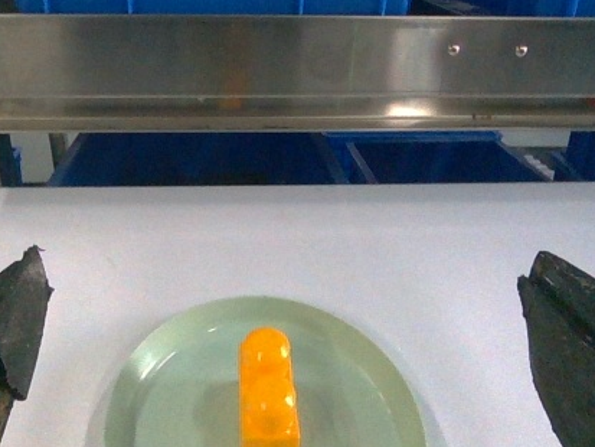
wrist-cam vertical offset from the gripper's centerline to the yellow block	down 8 inches
